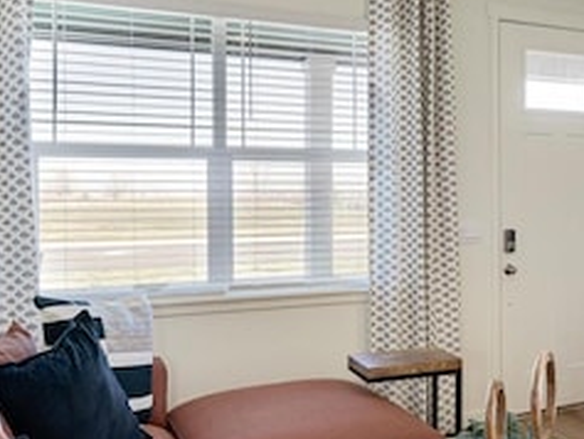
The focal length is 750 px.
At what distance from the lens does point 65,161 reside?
3.53 meters

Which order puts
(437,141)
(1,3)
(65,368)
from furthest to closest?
(437,141)
(1,3)
(65,368)

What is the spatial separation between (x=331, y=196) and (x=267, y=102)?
57 cm

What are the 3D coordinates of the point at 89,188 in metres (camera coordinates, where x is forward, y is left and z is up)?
(3.55, 0.86, 0.15)

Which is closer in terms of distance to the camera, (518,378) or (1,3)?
(1,3)

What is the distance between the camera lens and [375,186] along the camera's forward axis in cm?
385

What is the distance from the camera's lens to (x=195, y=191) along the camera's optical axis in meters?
3.70

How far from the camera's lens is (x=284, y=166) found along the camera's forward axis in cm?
381

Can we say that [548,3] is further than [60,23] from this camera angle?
Yes

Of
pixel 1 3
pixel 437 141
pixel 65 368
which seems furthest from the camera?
pixel 437 141

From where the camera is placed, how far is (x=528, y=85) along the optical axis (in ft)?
13.7

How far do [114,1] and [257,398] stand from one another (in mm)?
1858

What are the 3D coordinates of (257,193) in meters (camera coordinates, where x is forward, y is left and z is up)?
(3.78, 0.15, 0.13)

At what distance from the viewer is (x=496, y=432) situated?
192 cm

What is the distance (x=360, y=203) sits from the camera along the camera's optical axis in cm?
392

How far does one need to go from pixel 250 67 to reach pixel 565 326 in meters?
2.36

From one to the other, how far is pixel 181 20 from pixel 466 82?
1.54 m

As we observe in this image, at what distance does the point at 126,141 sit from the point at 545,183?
7.59 feet

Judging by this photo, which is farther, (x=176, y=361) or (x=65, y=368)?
(x=176, y=361)

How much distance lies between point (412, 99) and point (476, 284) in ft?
3.63

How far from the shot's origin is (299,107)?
3.81m

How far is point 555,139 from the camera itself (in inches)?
167

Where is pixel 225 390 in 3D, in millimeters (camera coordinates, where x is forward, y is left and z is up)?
(3677, 285, -793)
